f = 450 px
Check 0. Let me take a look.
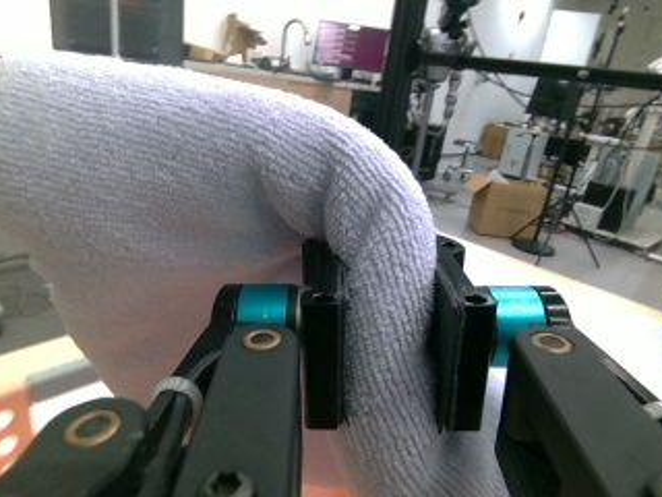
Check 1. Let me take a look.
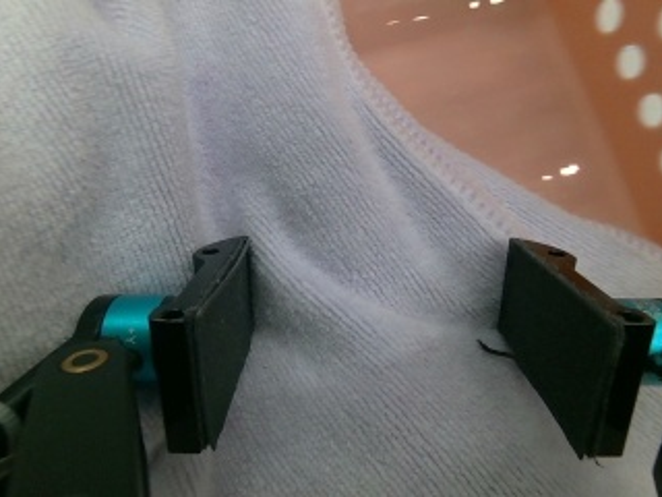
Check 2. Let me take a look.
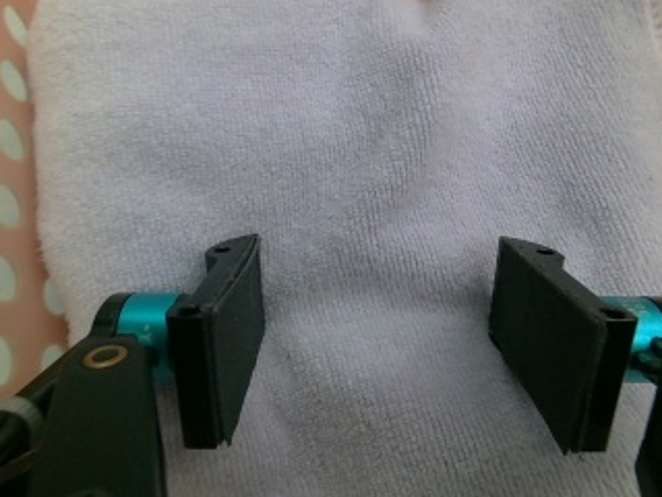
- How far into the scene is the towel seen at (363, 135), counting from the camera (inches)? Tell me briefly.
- Roughly 5.4 in.
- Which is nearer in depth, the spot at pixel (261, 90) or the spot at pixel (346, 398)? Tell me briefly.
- Going with the spot at pixel (346, 398).
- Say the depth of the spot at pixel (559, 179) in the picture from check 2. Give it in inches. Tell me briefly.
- 5.5 in or so.
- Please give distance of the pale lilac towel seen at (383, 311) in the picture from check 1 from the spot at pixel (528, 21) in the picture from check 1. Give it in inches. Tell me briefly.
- Around 4.5 in, point to point.
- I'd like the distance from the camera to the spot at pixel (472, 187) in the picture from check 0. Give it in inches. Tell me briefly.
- Around 116.9 in.
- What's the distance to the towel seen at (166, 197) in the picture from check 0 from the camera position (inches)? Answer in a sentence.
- I'd say 3.6 in.
